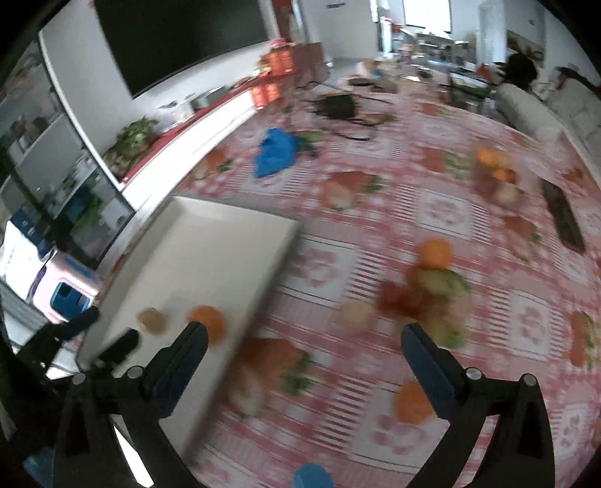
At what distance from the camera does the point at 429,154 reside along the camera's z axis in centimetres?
31.1

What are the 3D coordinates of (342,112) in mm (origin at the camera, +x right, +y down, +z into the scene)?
(81, -292, 401)

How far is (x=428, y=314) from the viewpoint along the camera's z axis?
17.3 cm

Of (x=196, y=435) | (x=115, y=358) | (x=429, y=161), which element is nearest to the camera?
(x=115, y=358)

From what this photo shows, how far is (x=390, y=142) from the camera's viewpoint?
0.341m

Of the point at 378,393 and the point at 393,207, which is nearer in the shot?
the point at 378,393

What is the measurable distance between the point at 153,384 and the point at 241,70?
2793mm

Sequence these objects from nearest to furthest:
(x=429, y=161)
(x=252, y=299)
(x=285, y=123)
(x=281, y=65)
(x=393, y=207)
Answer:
(x=252, y=299)
(x=393, y=207)
(x=429, y=161)
(x=285, y=123)
(x=281, y=65)

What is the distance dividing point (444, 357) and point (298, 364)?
133 millimetres

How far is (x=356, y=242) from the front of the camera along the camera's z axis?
9.47 inches

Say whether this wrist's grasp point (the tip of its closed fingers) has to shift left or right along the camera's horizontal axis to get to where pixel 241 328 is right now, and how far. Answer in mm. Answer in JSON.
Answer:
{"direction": "left", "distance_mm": 49}

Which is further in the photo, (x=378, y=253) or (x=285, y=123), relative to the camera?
(x=285, y=123)

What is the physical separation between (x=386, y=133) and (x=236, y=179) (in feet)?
0.922

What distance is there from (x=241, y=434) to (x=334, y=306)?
0.478 feet

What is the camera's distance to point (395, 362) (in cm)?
16.7

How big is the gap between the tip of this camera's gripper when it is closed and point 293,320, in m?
0.079

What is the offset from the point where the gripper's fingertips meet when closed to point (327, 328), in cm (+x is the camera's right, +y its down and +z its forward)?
(2.1, 2.7, 6.6)

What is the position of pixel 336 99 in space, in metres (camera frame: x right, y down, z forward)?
(0.070, -0.321, 0.392)

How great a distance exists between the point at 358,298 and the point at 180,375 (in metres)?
0.166

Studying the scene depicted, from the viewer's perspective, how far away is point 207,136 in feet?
5.227

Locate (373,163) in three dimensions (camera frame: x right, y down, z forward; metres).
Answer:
(0.104, -0.137, 0.313)

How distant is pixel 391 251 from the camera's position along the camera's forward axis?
0.226 m

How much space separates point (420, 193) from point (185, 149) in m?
1.729

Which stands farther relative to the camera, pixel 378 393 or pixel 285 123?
pixel 285 123

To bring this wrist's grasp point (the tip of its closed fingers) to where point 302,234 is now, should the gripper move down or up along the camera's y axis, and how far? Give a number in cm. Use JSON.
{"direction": "up", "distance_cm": 6.1}

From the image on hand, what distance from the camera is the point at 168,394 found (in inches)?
2.44

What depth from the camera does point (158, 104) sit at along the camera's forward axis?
1268 millimetres
